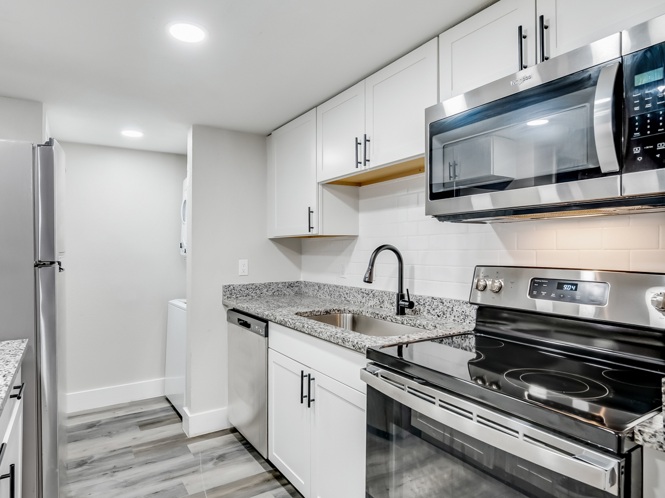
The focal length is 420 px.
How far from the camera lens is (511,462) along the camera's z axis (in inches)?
41.6

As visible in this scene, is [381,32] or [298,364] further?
[298,364]

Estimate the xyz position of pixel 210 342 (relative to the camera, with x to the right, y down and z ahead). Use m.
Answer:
(-0.88, 0.67, 2.96)

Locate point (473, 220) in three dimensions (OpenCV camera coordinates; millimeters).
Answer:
(563, -116, 1734)

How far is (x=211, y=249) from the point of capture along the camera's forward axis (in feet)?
9.63

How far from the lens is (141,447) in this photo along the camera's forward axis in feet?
8.78

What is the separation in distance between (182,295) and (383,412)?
273 centimetres

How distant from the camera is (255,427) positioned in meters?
2.58

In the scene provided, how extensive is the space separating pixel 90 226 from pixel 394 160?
263 centimetres

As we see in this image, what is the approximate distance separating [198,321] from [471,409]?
221 cm

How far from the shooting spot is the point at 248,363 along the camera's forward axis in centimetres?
266

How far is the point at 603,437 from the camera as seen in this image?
2.89 ft

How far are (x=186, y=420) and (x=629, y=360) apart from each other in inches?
104

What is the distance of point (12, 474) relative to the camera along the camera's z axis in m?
1.30

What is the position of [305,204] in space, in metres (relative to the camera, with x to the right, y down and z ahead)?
(-0.18, -0.28, 2.70)

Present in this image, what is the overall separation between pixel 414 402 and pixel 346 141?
1.48 metres

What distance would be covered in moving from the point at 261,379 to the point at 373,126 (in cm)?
158

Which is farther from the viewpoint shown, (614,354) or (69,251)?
(69,251)

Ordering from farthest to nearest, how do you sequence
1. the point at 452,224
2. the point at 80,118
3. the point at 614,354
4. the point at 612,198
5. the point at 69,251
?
the point at 69,251
the point at 80,118
the point at 452,224
the point at 614,354
the point at 612,198

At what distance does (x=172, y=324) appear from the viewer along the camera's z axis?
11.1 ft

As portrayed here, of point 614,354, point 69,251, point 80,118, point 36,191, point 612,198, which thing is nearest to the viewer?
point 612,198

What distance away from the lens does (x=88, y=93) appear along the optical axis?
2.30 m

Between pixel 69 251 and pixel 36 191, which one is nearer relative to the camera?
pixel 36 191
